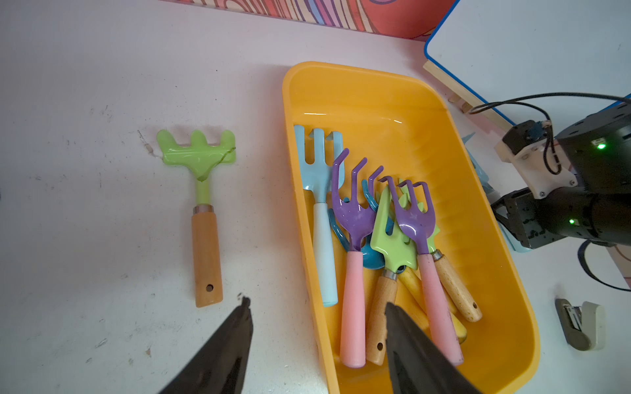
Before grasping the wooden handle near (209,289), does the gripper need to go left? yes
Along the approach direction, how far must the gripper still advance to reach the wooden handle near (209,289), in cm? 7.9 cm from the fingertips.
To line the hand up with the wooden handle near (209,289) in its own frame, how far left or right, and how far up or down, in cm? Move the gripper 9.7 cm left and 7.4 cm down.
